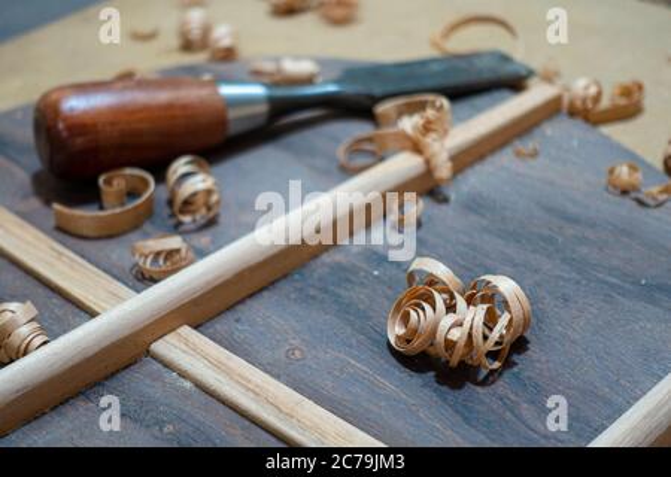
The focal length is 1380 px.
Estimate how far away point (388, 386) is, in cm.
52.8
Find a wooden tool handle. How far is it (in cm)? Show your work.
Pixel: (125, 124)
Edge pixels: (35, 137), (225, 109)
Size in the image = √((225 - 35)² + (137 - 109)²) = 192 px
Actual size ≈ 8.8 cm
Distance = focal length · actual size / size in the image = 1380 · 8.8 / 192 = 63.3 cm
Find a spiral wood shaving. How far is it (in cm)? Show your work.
Pixel: (458, 316)
Edge pixels: (391, 310), (530, 324)
Size in the image = √((530 - 391)² + (324 - 310)²) = 140 px
Actual size ≈ 5.4 cm
Distance = focal length · actual size / size in the image = 1380 · 5.4 / 140 = 53.2 cm
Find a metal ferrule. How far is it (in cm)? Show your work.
Pixel: (245, 106)
Edge pixels: (239, 84), (252, 128)
Size in the image = √((252 - 239)² + (128 - 84)²) = 46 px
Actual size ≈ 2.3 cm
Distance = focal length · actual size / size in the image = 1380 · 2.3 / 46 = 69.0 cm
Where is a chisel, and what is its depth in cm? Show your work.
Pixel: (227, 109)
Edge pixels: (35, 136), (522, 64)
Size in the image = √((522 - 35)² + (136 - 64)²) = 492 px
Actual size ≈ 23.1 cm
Distance = focal length · actual size / size in the image = 1380 · 23.1 / 492 = 64.8 cm
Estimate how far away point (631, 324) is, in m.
0.55
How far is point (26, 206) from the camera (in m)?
0.63
